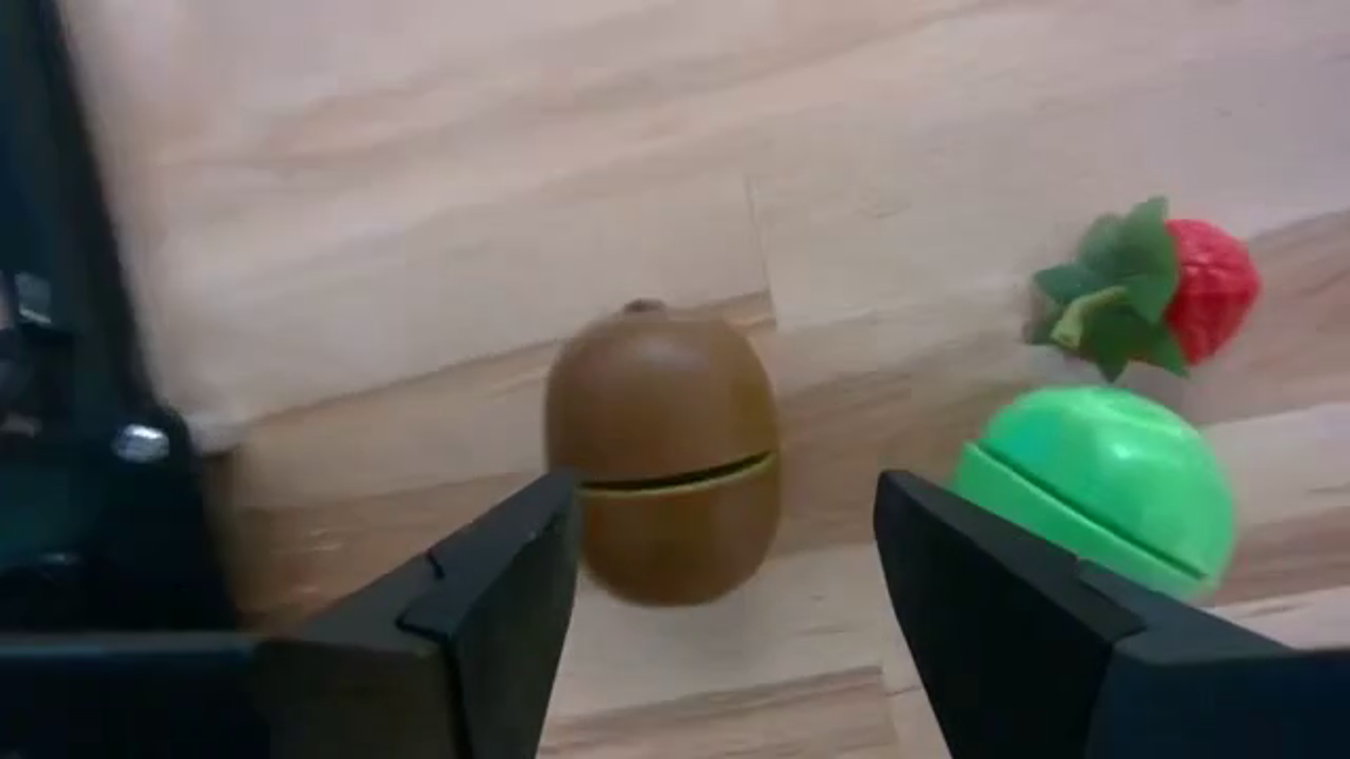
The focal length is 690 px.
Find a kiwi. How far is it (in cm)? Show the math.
Location: (663, 452)
Opposite edges: (663, 304), (663, 606)
Apparent span = 606 - 304 = 302 px
Actual span ~ 6.6 cm
Distance from the camera = focal length * actual span / apparent span = 690 * 6.6 / 302 = 15.1 cm
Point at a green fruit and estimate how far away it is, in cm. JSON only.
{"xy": [1097, 483], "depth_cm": 12.6}
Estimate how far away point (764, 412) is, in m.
0.152
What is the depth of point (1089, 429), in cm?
13.0
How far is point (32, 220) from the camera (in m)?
0.205
